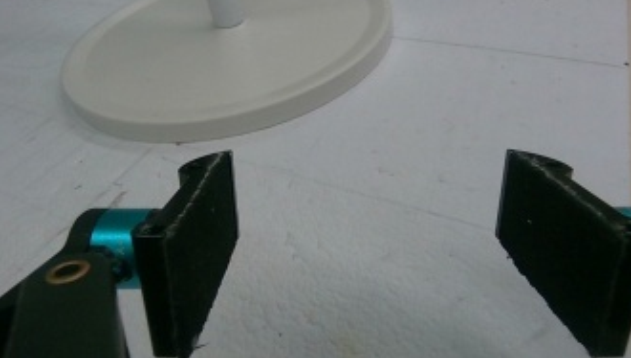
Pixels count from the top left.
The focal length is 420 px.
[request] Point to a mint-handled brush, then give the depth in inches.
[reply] No mint-handled brush in view
